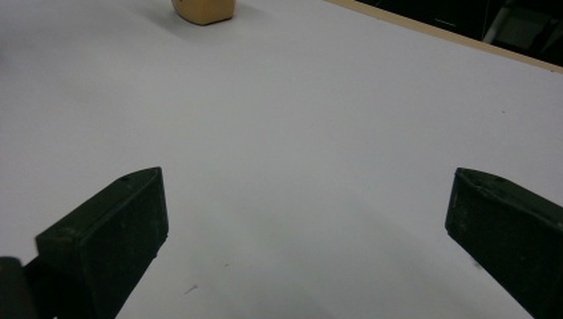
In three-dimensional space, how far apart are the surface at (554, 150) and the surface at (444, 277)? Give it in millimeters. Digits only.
155
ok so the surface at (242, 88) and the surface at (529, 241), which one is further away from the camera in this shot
surface at (242, 88)
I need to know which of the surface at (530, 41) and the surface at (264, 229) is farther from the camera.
surface at (530, 41)
